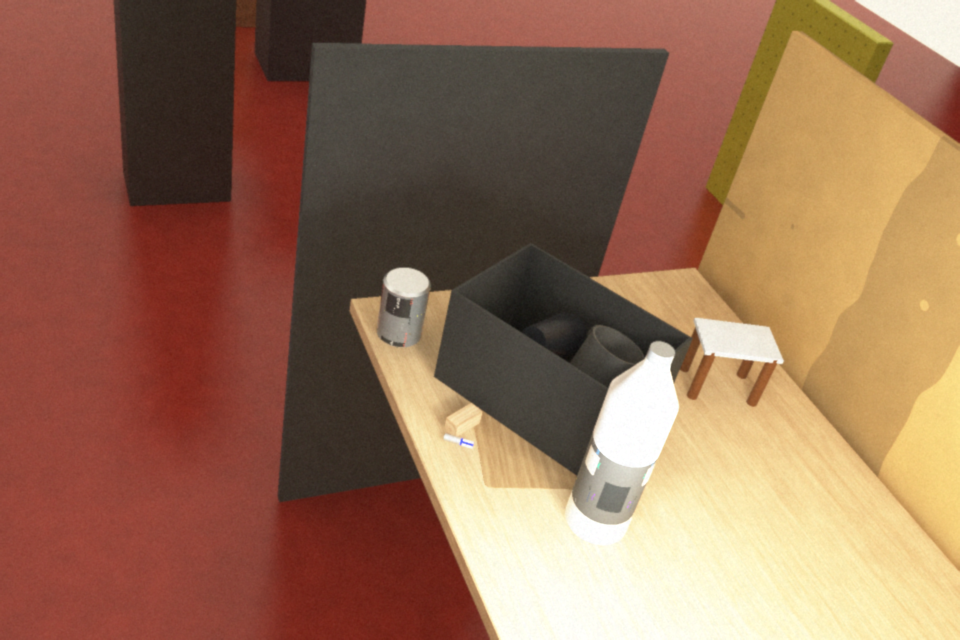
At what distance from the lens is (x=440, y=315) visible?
5.303ft

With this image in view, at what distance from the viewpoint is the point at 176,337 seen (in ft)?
8.978

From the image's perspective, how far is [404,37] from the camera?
468.9cm

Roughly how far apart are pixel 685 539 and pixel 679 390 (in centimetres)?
31.6

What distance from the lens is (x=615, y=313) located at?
146.9 centimetres

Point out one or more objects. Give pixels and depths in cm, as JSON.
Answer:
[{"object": "block", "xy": [463, 420], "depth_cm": 139.4}, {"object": "can", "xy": [403, 307], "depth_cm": 147.7}]

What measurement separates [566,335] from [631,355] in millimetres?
102

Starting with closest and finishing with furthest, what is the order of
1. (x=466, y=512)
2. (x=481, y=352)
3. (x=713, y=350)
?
(x=466, y=512), (x=481, y=352), (x=713, y=350)

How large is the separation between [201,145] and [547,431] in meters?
2.153

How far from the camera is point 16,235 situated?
2963mm

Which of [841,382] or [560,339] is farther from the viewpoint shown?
[841,382]

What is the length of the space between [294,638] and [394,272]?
3.239 ft

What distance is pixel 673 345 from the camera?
1.426 metres

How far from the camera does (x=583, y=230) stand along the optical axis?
213.4 centimetres

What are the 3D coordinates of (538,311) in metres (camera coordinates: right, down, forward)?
(0.096, -0.014, 1.567)

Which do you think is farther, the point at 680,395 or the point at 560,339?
the point at 680,395

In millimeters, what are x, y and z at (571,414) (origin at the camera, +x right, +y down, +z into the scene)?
(128, 132, 1338)

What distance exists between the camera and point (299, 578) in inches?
86.17
